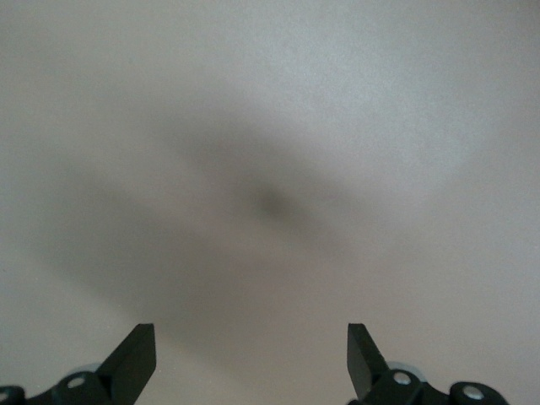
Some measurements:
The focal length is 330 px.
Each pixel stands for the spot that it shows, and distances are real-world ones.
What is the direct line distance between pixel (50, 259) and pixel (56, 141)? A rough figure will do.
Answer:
Going straight from pixel (50, 259) to pixel (56, 141) covers 143 mm.
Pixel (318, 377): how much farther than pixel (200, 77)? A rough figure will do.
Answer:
Behind pixel (200, 77), at a greater camera distance, sits pixel (318, 377), by 83 mm.
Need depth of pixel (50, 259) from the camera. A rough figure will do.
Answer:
The depth of pixel (50, 259) is 386 mm.
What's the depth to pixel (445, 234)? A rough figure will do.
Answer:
Looking through the camera, pixel (445, 234) is about 334 mm away.
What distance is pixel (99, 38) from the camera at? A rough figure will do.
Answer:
From the viewpoint of this photo, pixel (99, 38) is 312 mm away.
